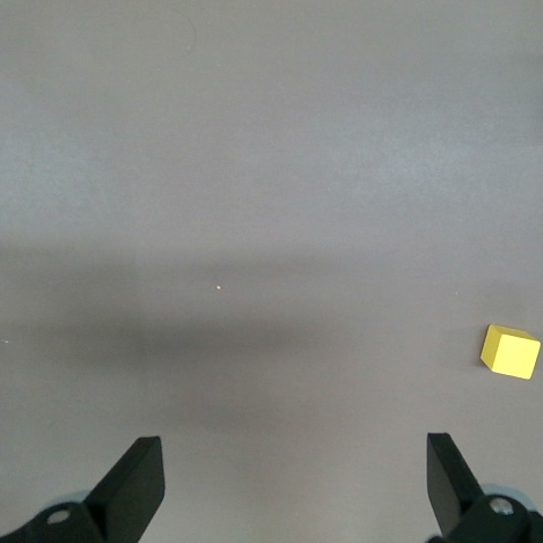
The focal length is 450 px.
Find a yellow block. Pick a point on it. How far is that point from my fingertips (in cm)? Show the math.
Where the fingertips would meet: pixel (295, 442), depth ≈ 16.4 cm
Yellow block: pixel (511, 350), depth ≈ 54.7 cm
Forward = object depth - fingertip depth = 54.7 - 16.4 = 38.3 cm
Right of the fingertips ≈ 23.9 cm
Down from the fingertips ≈ 2.7 cm
Distance = √(forward² + right² + down²) = √(38.3² + 23.9² + 2.7²) = 45.2 cm
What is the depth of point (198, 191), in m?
0.576
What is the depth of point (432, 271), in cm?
58.0
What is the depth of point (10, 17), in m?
0.549
